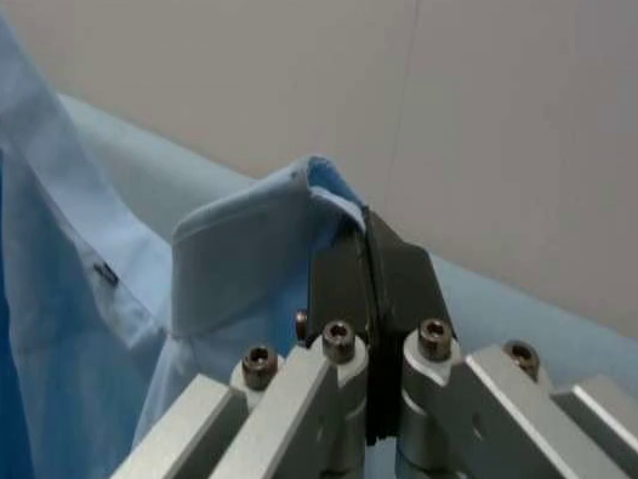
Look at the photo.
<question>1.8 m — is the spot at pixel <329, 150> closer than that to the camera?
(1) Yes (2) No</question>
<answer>(1)</answer>
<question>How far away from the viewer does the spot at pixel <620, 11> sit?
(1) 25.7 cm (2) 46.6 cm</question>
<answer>(2)</answer>
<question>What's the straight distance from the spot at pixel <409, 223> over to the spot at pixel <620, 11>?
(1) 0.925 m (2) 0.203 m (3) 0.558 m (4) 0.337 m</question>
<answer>(4)</answer>
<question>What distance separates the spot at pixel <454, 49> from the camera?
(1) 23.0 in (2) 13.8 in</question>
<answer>(1)</answer>
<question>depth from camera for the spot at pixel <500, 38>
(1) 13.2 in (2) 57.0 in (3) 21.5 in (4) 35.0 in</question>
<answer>(3)</answer>
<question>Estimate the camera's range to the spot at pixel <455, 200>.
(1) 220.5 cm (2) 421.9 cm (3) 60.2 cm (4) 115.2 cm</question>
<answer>(3)</answer>
